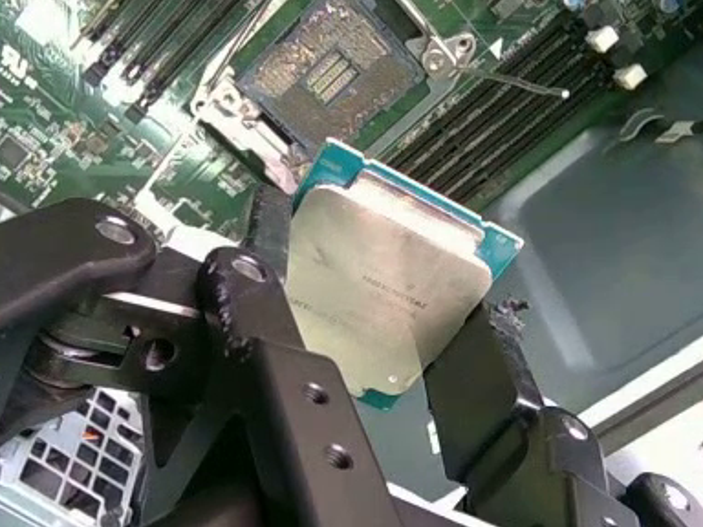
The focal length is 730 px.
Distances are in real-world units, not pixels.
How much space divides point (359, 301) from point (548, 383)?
0.349 feet

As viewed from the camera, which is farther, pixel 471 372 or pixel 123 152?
pixel 123 152

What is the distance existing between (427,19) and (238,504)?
0.827 feet

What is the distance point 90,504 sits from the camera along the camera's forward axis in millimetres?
328

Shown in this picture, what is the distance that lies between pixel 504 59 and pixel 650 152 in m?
0.07

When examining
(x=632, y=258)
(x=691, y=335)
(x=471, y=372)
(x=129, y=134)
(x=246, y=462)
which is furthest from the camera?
(x=129, y=134)

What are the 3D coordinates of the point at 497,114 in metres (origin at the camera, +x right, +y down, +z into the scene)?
(0.061, -0.062, 0.311)

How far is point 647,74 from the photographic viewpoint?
0.31 metres

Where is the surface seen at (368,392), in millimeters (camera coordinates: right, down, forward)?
(4, 29, 162)

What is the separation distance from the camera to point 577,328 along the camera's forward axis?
0.24 meters

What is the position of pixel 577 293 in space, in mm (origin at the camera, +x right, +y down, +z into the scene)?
(79, 11, 255)

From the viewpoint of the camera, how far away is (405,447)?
0.849 ft

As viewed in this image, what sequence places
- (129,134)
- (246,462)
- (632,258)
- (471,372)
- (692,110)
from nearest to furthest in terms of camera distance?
1. (246,462)
2. (471,372)
3. (632,258)
4. (692,110)
5. (129,134)

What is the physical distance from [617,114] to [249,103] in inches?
6.01

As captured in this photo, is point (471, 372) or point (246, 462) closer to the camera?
point (246, 462)

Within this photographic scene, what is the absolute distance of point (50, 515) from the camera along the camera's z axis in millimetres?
311

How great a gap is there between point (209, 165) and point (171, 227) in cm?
3.6

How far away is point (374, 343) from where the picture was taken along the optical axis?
0.15 metres

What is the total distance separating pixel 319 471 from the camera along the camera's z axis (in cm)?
7.3

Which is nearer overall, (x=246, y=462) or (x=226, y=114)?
(x=246, y=462)

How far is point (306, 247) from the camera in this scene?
0.472ft

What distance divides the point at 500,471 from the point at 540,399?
0.02m

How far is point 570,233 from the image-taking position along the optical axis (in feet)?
0.93
